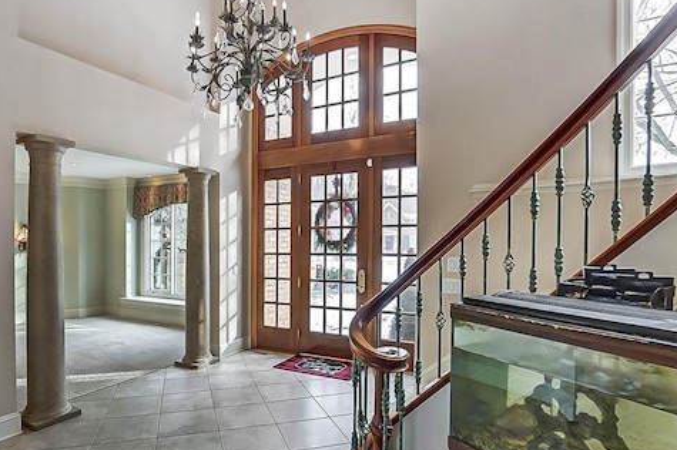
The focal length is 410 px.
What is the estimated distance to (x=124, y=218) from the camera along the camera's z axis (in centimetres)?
757

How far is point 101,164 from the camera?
233 inches

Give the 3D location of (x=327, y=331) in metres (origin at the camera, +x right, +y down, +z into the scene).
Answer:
(-0.17, 1.39, 5.29)

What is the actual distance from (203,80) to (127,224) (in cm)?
401

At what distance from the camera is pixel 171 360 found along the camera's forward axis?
16.3ft

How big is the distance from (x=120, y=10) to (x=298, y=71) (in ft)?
8.20

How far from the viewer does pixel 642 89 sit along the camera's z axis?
316 cm

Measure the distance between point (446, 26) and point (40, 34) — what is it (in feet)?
11.5

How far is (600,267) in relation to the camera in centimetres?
207

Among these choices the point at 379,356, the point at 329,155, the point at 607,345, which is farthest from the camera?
the point at 329,155

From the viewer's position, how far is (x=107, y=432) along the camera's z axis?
300 cm

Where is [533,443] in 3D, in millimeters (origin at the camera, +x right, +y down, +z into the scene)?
(644, 733, 1428)

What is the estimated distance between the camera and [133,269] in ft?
25.0

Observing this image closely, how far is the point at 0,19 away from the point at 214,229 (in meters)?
2.92

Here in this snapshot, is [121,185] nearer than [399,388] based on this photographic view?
No

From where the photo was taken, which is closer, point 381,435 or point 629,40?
point 381,435

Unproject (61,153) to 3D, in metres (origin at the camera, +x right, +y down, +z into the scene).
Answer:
(-2.35, -0.61, 3.24)

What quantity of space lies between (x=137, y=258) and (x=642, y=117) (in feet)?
25.4

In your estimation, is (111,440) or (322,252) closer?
(111,440)

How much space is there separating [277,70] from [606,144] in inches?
150

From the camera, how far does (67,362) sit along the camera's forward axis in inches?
184

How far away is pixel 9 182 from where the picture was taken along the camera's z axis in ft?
9.34

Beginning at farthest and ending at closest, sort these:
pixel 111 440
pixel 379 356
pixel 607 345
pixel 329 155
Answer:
1. pixel 329 155
2. pixel 111 440
3. pixel 379 356
4. pixel 607 345
